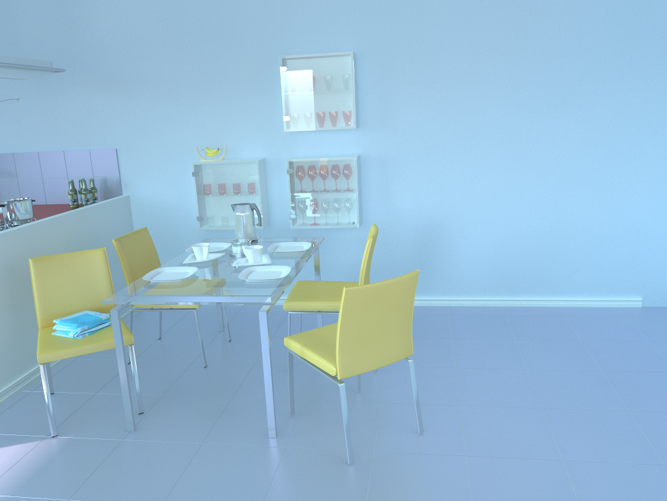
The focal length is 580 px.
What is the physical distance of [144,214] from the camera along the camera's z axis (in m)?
4.06

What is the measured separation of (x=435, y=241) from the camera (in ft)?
12.4

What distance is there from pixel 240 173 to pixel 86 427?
5.89 ft

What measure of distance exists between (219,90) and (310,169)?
0.81 meters

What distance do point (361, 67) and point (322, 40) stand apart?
29 cm

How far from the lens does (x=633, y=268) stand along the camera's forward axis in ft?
11.9

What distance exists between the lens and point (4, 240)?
9.32 feet

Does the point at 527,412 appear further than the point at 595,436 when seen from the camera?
Yes

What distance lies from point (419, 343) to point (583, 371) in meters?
0.86

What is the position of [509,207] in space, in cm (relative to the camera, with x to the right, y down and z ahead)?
(111, -27, 367)

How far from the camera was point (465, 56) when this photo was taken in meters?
3.49

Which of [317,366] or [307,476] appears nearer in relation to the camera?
[307,476]

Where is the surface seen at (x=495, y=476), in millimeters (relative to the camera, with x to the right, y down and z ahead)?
(583, 813, 2081)

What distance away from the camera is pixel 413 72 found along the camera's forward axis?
3560 millimetres

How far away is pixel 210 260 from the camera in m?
2.93

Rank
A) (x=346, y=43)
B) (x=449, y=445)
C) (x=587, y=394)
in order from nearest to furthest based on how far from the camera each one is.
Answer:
(x=449, y=445)
(x=587, y=394)
(x=346, y=43)

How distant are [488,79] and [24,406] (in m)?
3.10

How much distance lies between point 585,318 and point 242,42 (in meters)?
2.75

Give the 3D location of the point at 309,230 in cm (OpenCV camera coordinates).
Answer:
(-17, -13, 390)

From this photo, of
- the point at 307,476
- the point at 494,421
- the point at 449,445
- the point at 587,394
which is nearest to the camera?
the point at 307,476

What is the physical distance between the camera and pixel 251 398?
108 inches

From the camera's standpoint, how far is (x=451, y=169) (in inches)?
144

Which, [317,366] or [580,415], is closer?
[317,366]
